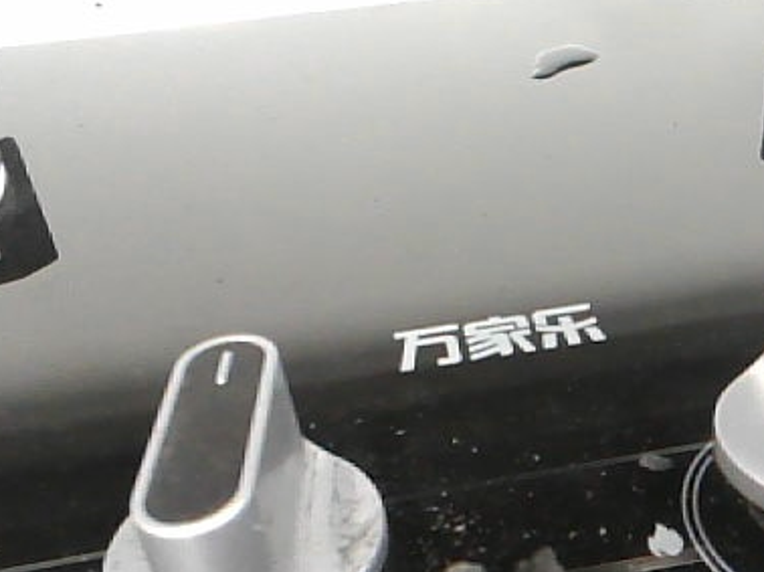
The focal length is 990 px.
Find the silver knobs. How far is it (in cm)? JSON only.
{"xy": [239, 504], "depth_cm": 13.0}
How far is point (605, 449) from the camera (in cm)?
19.6
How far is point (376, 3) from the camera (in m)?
0.478
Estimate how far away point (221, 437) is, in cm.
14.1
